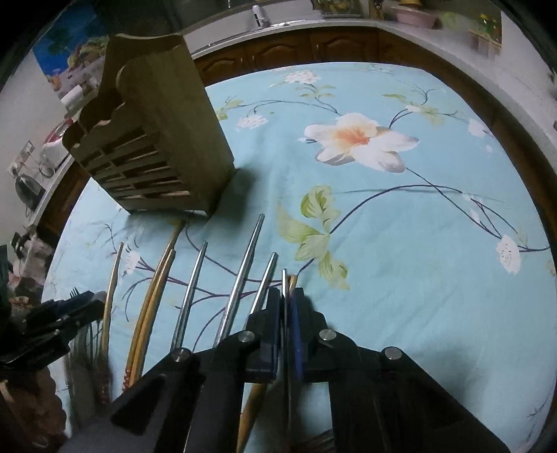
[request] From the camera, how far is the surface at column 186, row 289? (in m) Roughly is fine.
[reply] 0.15m
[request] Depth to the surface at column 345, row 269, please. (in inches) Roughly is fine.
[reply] 5in
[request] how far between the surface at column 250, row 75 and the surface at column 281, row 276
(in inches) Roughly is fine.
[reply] 17in
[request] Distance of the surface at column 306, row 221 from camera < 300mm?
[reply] yep
